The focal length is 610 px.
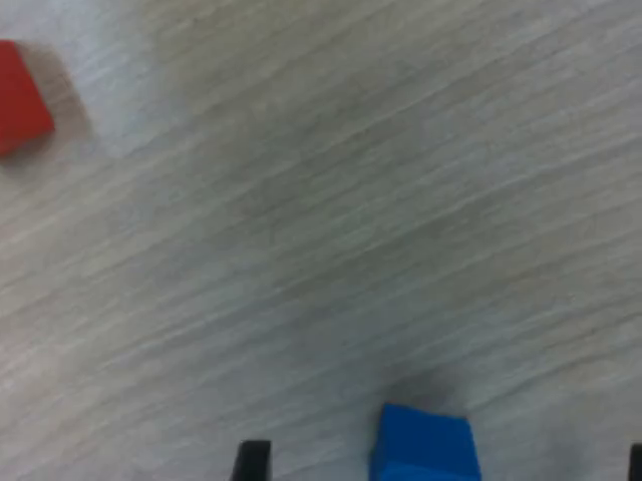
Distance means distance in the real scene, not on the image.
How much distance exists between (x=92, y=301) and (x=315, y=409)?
0.073m

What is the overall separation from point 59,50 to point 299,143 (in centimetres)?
6.7

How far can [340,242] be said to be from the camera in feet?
0.547

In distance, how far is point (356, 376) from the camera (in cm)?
17.8

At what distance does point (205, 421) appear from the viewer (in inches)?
7.44

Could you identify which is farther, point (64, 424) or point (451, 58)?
point (64, 424)

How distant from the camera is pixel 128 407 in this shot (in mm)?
191

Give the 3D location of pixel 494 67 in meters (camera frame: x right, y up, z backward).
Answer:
(0.042, 0.042, -0.149)

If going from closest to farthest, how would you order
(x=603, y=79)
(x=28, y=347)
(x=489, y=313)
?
(x=603, y=79)
(x=489, y=313)
(x=28, y=347)

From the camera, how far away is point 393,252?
16.6 centimetres

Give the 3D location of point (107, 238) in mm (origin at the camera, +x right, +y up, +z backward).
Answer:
(-60, 1, -175)

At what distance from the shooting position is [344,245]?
0.167 m

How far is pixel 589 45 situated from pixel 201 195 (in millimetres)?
104

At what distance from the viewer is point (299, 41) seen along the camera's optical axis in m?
0.153

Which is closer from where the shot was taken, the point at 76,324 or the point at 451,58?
the point at 451,58

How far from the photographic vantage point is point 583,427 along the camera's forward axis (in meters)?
0.174

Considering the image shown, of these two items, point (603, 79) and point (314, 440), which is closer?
point (603, 79)

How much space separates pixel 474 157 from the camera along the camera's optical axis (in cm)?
15.6

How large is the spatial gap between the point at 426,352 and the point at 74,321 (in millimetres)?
104

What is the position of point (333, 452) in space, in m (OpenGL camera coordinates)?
(0.004, -0.064, -0.187)

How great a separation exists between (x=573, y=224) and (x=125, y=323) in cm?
12.8

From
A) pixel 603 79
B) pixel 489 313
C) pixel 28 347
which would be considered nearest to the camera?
pixel 603 79

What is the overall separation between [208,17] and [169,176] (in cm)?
4.3
